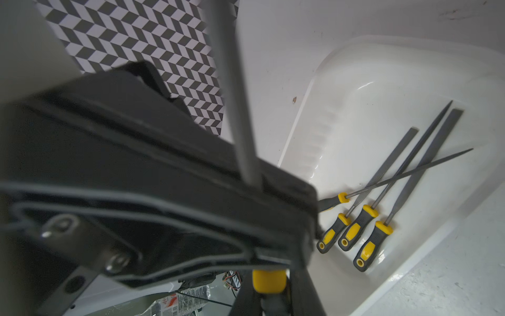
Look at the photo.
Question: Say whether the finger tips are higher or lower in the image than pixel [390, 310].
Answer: higher

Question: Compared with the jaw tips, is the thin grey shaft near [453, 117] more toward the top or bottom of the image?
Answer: top

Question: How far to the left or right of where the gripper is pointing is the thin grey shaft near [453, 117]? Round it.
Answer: right 17 cm

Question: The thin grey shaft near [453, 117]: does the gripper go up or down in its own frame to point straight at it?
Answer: up

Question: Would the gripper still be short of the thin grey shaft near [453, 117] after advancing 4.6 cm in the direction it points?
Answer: yep

